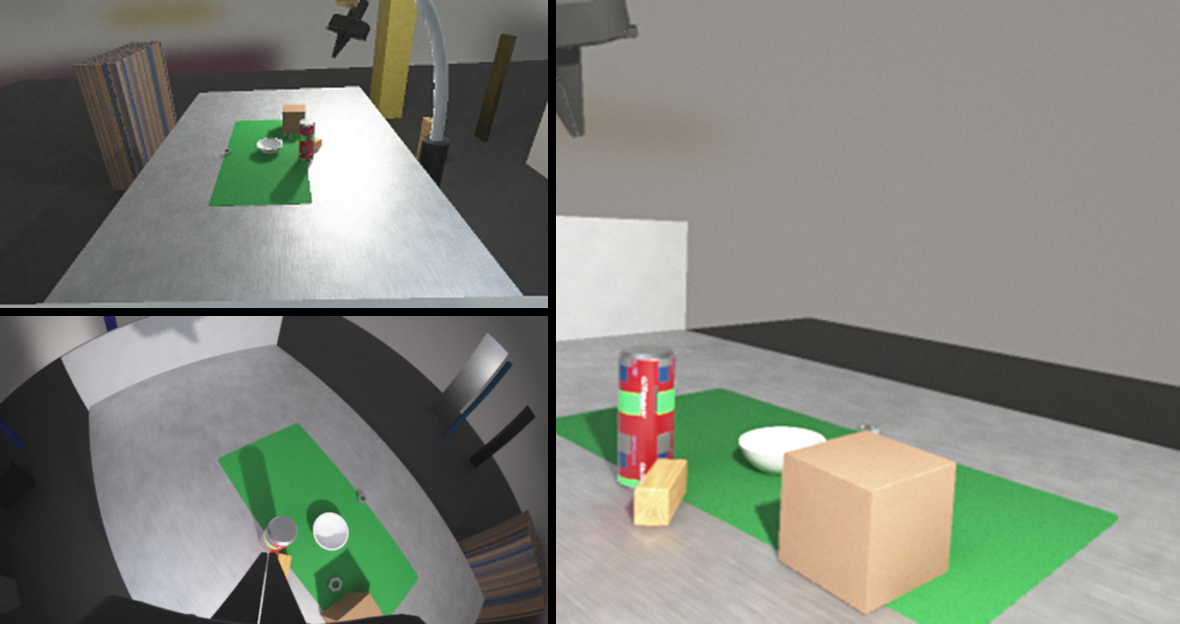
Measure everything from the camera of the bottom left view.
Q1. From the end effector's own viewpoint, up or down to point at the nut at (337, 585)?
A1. Down.

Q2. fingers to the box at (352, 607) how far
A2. Around 326 mm.

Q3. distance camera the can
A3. Around 330 mm.

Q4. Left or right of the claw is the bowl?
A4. Right.

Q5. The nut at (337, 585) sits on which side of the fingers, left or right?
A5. Right.

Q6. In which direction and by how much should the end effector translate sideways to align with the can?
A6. Right: 3 mm.

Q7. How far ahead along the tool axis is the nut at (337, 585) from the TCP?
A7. Around 257 mm.

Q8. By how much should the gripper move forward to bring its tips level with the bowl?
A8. Around 343 mm.

